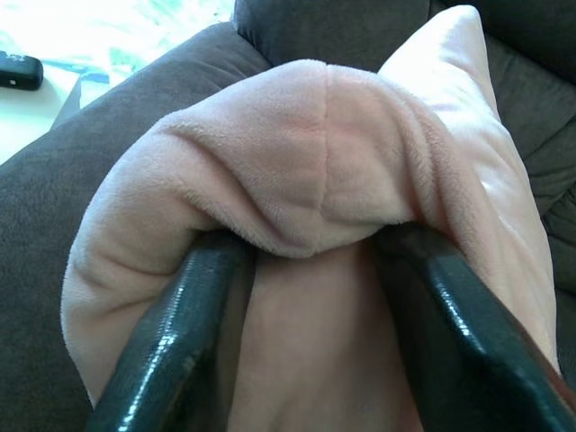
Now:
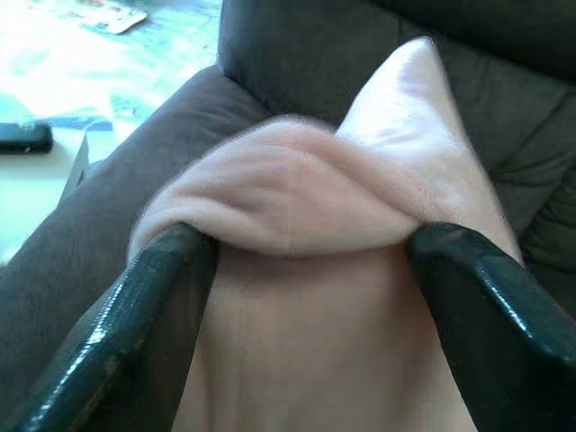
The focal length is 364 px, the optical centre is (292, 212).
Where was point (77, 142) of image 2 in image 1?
[69, 85]
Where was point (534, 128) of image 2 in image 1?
[548, 135]
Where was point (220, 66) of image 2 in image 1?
[234, 22]
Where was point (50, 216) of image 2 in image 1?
[30, 144]
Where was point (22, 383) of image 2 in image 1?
out of view
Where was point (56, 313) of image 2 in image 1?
[23, 248]
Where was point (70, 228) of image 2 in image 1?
[51, 159]
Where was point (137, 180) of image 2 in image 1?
[132, 121]
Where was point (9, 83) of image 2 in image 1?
[0, 15]
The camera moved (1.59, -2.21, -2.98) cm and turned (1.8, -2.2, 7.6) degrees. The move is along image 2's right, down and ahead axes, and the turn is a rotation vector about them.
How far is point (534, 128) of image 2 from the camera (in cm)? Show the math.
Same point in image 1: (548, 135)
Lens distortion: small
Corrected for the turn = (548, 135) rotated by (-1.8, 2.2, -7.6) degrees = (555, 110)
Parallax in x = 555 - 534 = 21 px
Pixels from centre = 555 - 292 = 263 px
Depth = (focal length · move right - pixels from centre · move ahead) / parallax = (364 · 1.59 - 263 · (-2.98)) / 21 = (578.76 - (-783.74)) / 21 = 1362.5 / 21 = 64.9 cm
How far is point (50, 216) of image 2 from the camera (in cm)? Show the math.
Same point in image 1: (30, 144)
Lens distortion: small
Corrected for the turn = (30, 144) rotated by (-1.8, 2.2, -7.6) degrees = (46, 191)
Parallax in y = 191 - 216 = -25 px
Pixels from centre = 191 - 212 = -21 px
Depth = (focal length · move down - pixels from centre · move ahead) / parallax = (364 · (-2.21) - (-21) · (-2.98)) / (-25) = (-804.44 - 62.58) / (-25) = -867.02 / (-25) = 34.7 cm
